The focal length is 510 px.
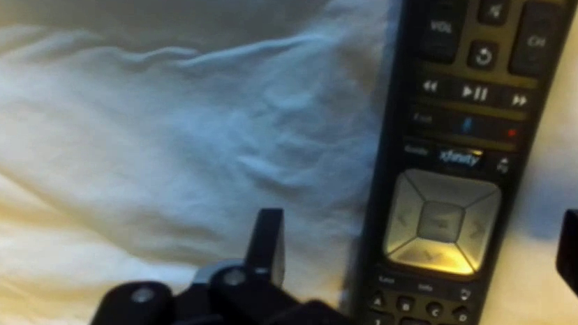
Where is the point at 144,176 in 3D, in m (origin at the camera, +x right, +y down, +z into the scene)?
(-0.052, 0.005, 0.191)

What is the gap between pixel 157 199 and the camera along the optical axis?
0.633ft

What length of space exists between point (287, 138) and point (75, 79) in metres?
0.077

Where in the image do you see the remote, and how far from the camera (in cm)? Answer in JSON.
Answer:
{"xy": [465, 125], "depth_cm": 15.2}

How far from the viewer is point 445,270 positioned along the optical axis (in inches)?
6.58

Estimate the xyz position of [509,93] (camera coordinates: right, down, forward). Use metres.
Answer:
(0.065, -0.020, 0.147)

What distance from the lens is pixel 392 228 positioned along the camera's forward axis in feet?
0.542

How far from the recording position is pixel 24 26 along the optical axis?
0.182m

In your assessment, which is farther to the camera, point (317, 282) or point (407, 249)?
point (317, 282)

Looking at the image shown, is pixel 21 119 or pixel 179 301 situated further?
pixel 21 119

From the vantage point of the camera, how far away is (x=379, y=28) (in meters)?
0.167

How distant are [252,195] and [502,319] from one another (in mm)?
105

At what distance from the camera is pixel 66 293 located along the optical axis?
8.20 inches

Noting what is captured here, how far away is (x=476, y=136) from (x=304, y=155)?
59 mm

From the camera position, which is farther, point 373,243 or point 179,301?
point 373,243

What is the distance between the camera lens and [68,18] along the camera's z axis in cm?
18.0

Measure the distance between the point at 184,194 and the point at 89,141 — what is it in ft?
0.127

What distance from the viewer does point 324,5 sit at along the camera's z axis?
167 mm
